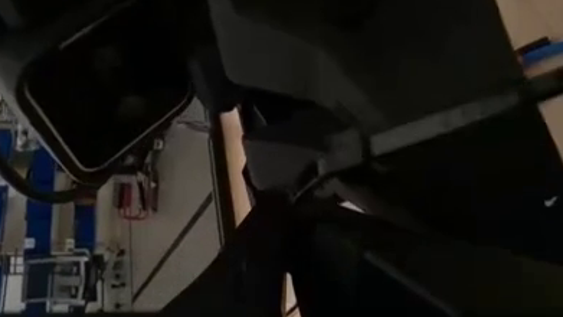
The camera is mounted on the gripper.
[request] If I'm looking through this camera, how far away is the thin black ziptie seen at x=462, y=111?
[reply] That's 3.5 inches.
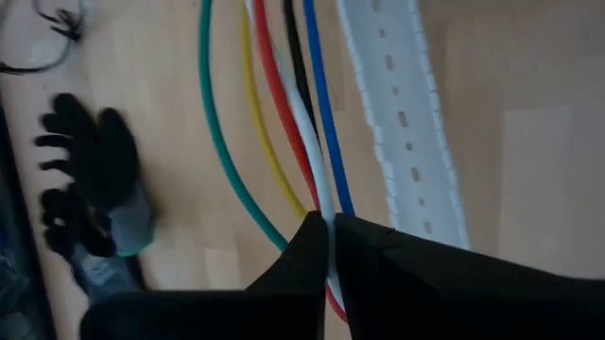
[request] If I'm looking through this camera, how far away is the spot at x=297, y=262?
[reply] That's 2.7 inches.
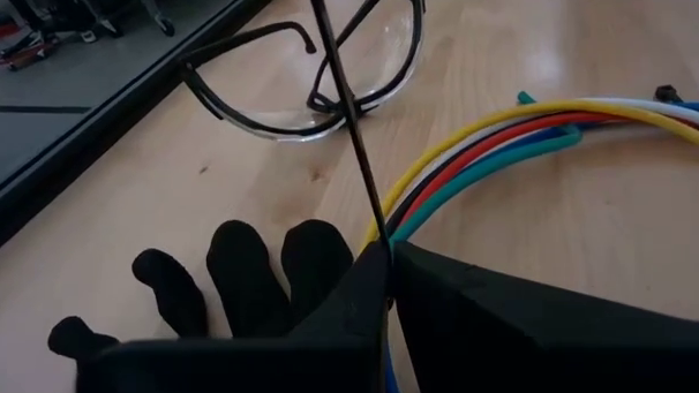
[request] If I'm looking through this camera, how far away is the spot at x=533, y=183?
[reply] That's 6.4 inches.
